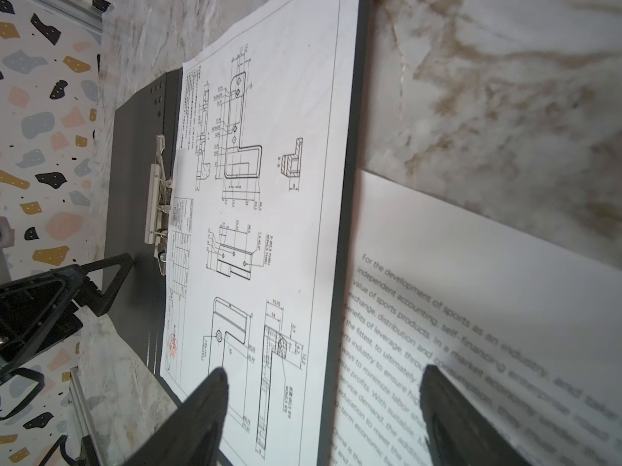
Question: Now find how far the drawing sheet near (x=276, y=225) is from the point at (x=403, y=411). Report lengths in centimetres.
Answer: 11.1

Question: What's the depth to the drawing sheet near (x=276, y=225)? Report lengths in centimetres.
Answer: 16.5

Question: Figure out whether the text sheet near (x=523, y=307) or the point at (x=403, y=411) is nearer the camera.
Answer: text sheet near (x=523, y=307)

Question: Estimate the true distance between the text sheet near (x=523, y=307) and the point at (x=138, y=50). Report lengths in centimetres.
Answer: 50.9

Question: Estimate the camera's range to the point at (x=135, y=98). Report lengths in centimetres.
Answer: 36.0

